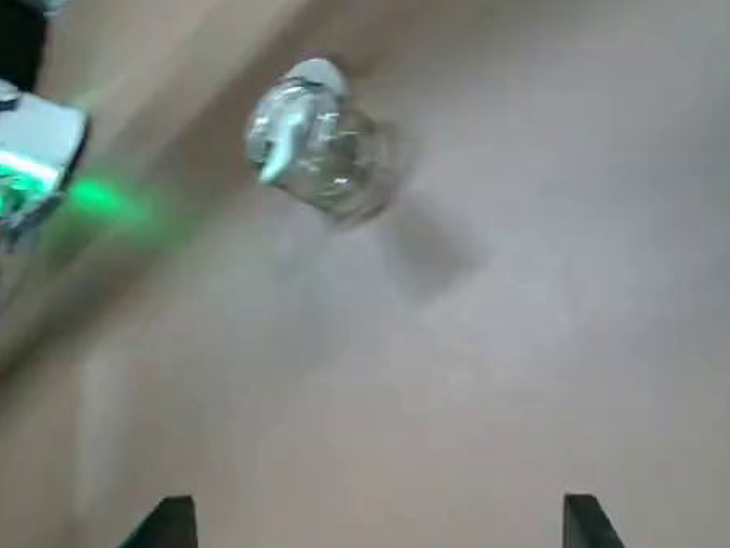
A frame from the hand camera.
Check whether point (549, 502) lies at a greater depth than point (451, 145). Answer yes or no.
no
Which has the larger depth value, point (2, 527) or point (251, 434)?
point (2, 527)
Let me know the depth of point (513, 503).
around 30.5 cm
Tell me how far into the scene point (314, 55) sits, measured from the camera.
around 60.5 cm
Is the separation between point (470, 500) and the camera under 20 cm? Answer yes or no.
no
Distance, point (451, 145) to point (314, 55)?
around 23.8 cm
